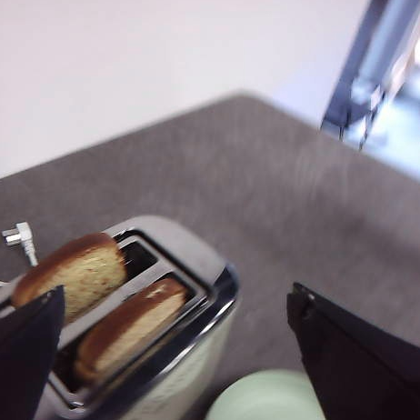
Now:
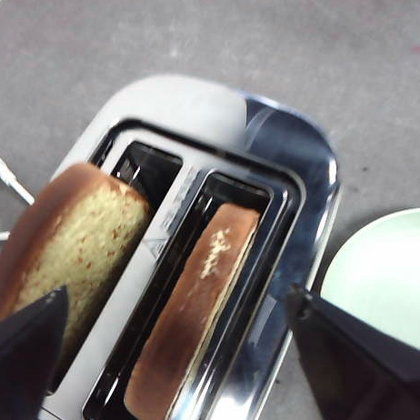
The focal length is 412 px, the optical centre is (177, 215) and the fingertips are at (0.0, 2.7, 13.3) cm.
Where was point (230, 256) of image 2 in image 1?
[163, 295]
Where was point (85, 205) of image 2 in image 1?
[101, 252]
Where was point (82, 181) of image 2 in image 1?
[106, 241]
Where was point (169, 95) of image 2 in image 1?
[164, 228]
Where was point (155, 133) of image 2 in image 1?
[149, 243]
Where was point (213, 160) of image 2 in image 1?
[174, 266]
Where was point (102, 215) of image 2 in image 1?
[105, 264]
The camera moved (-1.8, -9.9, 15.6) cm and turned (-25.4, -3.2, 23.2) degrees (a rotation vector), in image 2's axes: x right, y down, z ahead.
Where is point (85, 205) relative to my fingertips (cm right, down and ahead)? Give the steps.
In image 1: (101, 252)
Lens distortion: small
Without the rotation = (101, 252) rotated by (25.4, 3.2, -23.2) degrees = (105, 93)
Disparity in y = 93 - 205 = -112 px
Pixels from centre = 93 - 215 = -122 px
Depth = (focal length * move down - pixels from centre * move ahead) / disparity = (412 * (-9.9) - (-122) * 15.6) / (-112) = (-4078.8 - (-1903.2)) / (-112) = -2175.6 / (-112) = 19.4 cm
Right of the camera = (x - centre x) * depth / focal length = (85 - 177) * 19.4 / 412 = -4.3 cm
Down from the camera = (y - centre y) * depth / focal length = (205 - 215) * 19.4 / 412 = -0.5 cm
Offset = (right, down, depth) - fingertips = (-4.3, -0.5, 19.4) - (0.0, 2.7, 13.3) = (-4.3, -3.2, 6.1) cm
Between the fingers? no
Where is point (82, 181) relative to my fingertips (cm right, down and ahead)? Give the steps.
In image 1: (106, 241)
Lens distortion: small
Without the rotation = (106, 241) rotated by (25.4, 3.2, -23.2) degrees = (104, 80)
Disparity in y = 80 - 181 = -101 px
Pixels from centre = 80 - 215 = -135 px
Depth = (focal length * move down - pixels from centre * move ahead) / disparity = (412 * (-9.9) - (-135) * 15.6) / (-101) = (-4078.8 - (-2106)) / (-101) = -1972.8 / (-101) = 19.5 cm
Right of the camera = (x - centre x) * depth / focal length = (82 - 177) * 19.5 / 412 = -4.5 cm
Down from the camera = (y - centre y) * depth / focal length = (181 - 215) * 19.5 / 412 = -1.6 cm
Offset = (right, down, depth) - fingertips = (-4.5, -1.6, 19.5) - (0.0, 2.7, 13.3) = (-4.5, -4.3, 6.2) cm
Between the fingers? no
